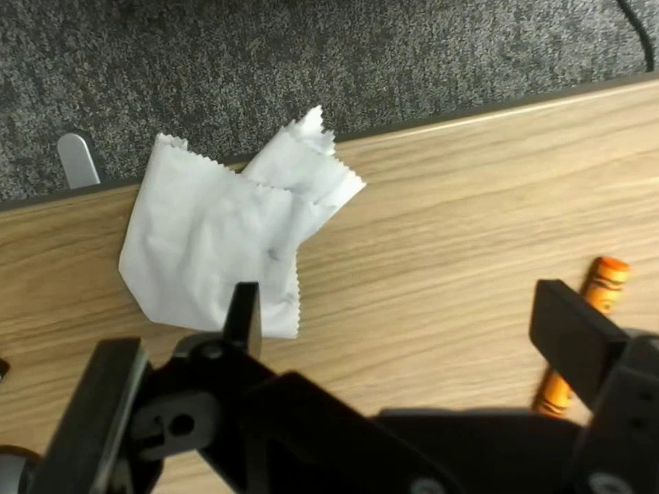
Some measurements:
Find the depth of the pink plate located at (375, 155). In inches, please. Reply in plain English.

I can't tell, because I don't see any pink plate.

Estimate the distance that separates pixel (335, 333) and pixel (49, 345). In inches, please. Reply in plain English.

Approximately 6.5 inches.

Which of pixel (271, 363) and pixel (287, 227) is at the greater distance from the camera? Reply in plain English.

Pixel (271, 363) is further away.

